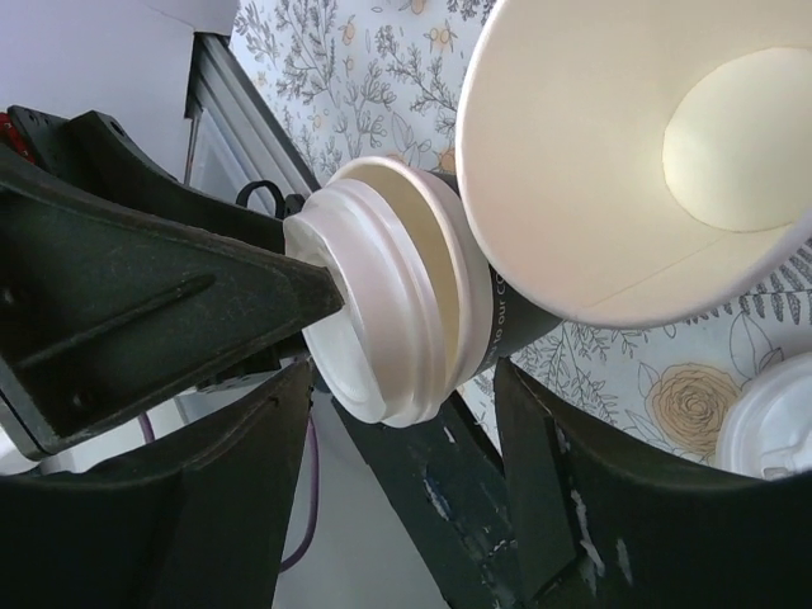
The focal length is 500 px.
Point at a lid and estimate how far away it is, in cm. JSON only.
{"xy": [378, 352], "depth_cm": 14.7}
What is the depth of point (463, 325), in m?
0.145
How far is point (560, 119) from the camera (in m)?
0.148
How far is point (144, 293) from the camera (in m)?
0.131
